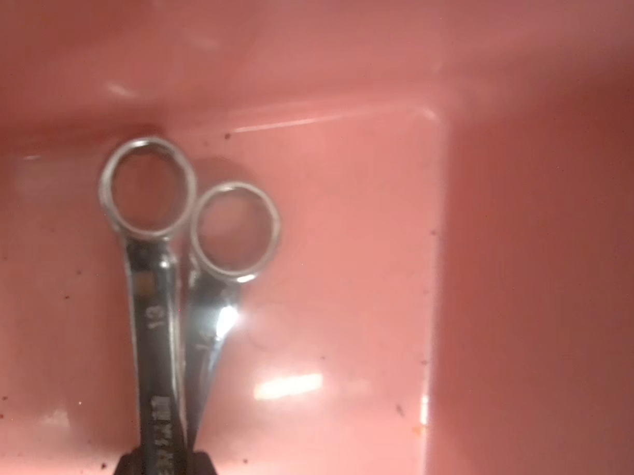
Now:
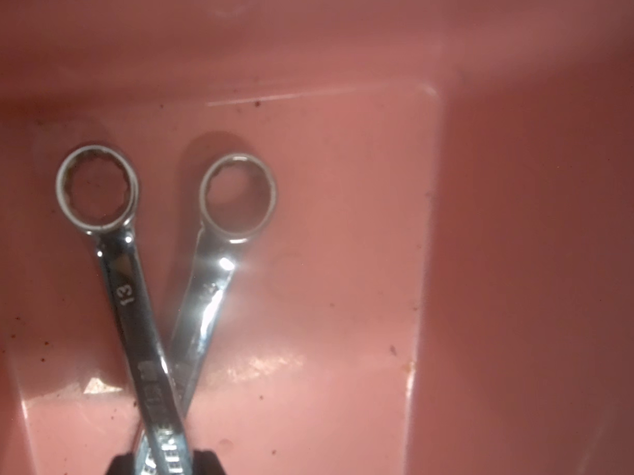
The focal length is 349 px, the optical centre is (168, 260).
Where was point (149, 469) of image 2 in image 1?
out of view
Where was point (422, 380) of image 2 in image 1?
[434, 448]
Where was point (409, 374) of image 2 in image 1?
[421, 437]
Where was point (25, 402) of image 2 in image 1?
out of view
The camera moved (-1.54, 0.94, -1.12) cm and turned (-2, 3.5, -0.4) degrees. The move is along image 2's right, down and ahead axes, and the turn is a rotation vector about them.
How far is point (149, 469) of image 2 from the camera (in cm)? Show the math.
In image 1: out of view, so can't triangulate
Depth by eye: about 11.8 cm
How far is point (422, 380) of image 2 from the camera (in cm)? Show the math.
In image 1: (434, 448)
Lens distortion: small, but non-square pixels can throw off triangulation
Depth by eye: about 11.7 cm
